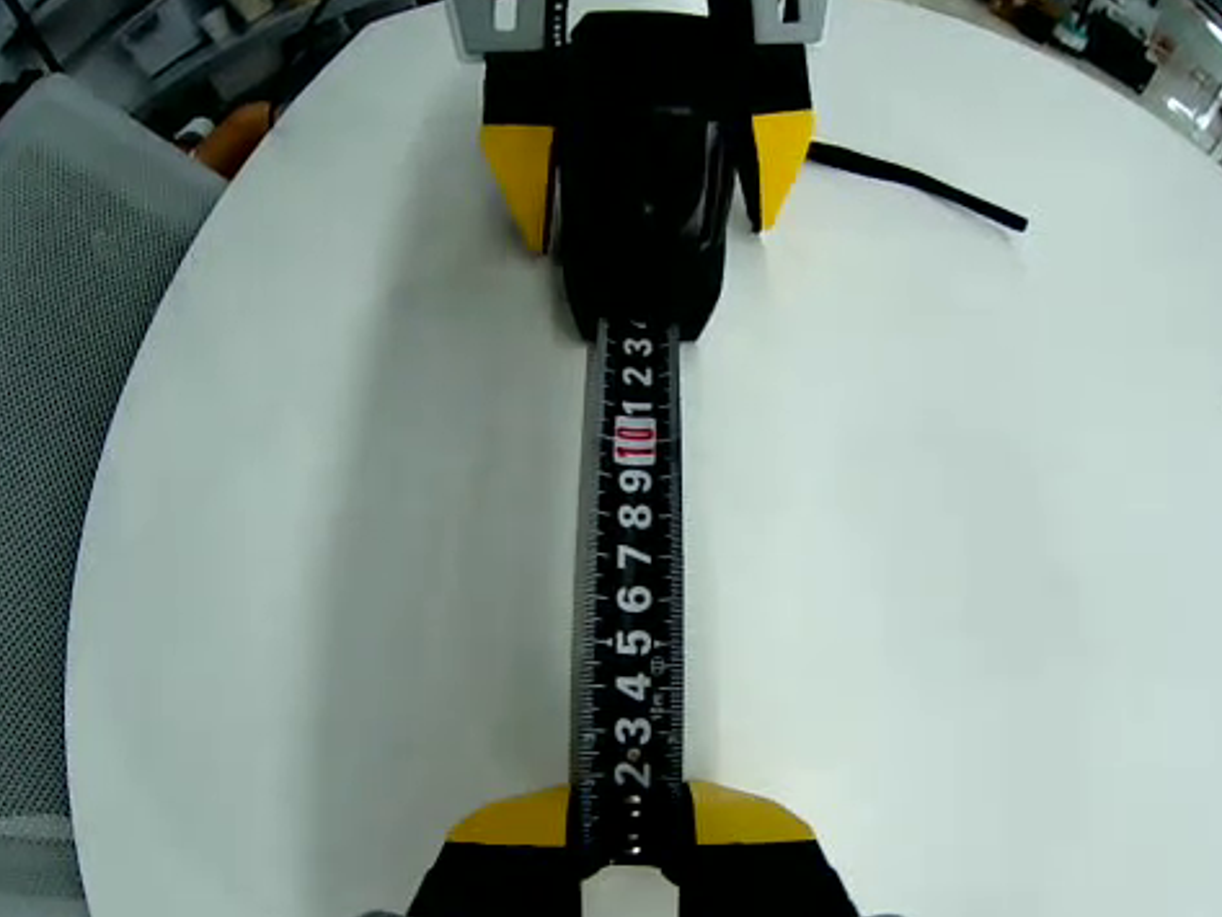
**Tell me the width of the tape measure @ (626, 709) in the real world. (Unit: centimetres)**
2.2

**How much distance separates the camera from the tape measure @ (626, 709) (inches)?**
4.4

